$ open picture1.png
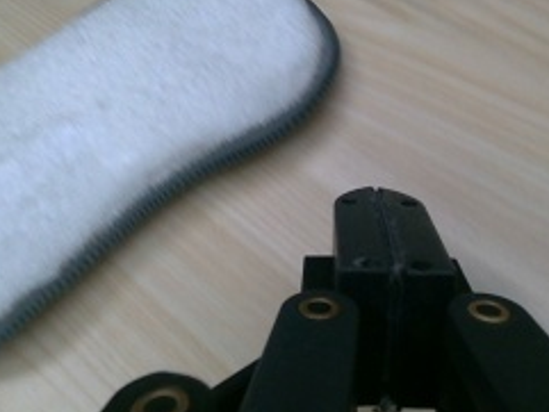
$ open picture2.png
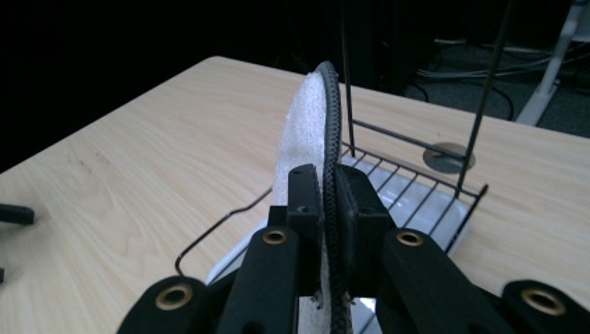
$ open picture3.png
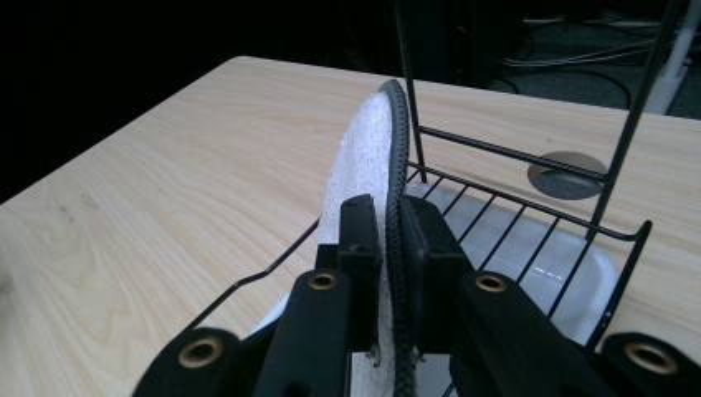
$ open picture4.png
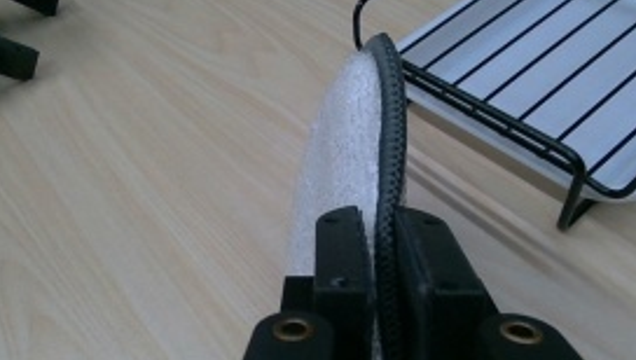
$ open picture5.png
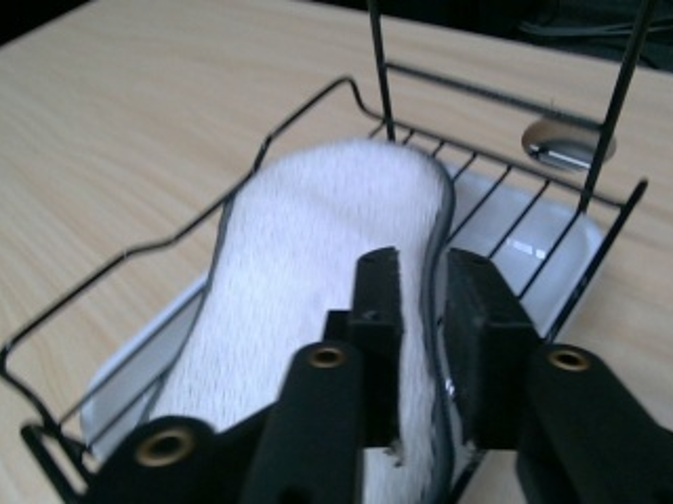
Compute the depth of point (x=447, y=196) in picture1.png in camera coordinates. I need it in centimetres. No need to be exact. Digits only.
14

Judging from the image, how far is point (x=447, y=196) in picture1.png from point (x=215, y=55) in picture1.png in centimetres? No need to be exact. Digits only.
9

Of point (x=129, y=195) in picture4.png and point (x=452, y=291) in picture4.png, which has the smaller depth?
point (x=452, y=291) in picture4.png

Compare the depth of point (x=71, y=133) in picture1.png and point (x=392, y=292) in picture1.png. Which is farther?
point (x=71, y=133) in picture1.png

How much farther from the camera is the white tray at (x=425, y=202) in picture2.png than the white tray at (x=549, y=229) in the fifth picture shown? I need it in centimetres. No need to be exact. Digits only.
7

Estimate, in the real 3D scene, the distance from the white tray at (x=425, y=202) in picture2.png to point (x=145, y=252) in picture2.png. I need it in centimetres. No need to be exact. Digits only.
27

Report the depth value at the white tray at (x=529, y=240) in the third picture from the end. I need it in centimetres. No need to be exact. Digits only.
19

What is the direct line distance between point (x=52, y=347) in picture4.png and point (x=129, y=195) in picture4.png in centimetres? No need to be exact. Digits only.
8

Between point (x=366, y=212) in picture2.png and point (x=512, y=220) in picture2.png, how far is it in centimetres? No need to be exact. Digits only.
24

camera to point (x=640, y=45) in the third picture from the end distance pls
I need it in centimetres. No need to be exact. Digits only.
123

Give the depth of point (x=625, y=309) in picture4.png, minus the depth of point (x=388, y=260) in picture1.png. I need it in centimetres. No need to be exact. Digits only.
11

